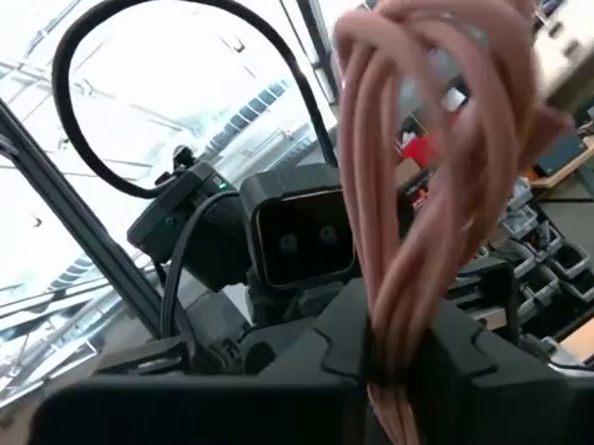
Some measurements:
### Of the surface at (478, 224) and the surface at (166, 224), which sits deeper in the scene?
the surface at (166, 224)

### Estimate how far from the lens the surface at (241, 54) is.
356 cm

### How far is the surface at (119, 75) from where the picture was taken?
297 cm

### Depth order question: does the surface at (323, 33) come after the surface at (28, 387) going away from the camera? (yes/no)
no

